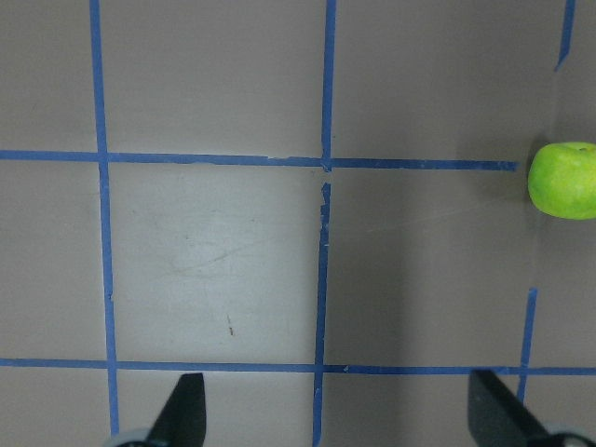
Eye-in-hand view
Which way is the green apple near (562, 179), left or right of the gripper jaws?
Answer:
right
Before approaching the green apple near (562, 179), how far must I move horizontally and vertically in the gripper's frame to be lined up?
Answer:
23.1 centimeters to the right / 7.2 centimeters up
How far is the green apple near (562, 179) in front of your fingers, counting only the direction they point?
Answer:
25.6 centimeters
